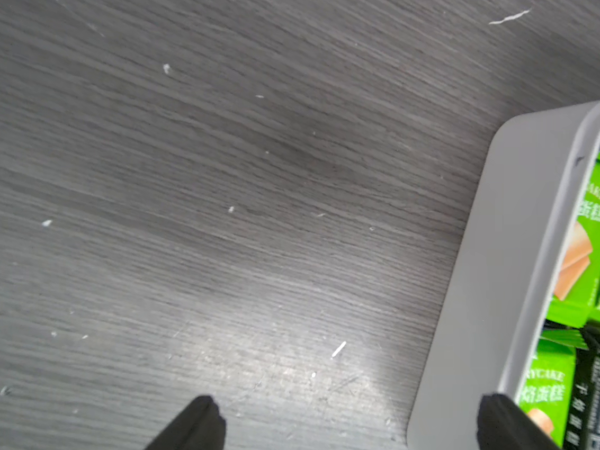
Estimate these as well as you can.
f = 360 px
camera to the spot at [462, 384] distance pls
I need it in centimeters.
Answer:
Roughly 15.1 cm.
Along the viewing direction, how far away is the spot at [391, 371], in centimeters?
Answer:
17.8 cm from the camera.
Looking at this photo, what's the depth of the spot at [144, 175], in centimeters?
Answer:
15.2 cm from the camera.
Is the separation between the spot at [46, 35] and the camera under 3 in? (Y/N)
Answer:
N
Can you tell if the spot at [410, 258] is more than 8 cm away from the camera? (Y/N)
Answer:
Y
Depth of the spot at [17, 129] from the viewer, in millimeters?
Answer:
Approximately 145 mm.
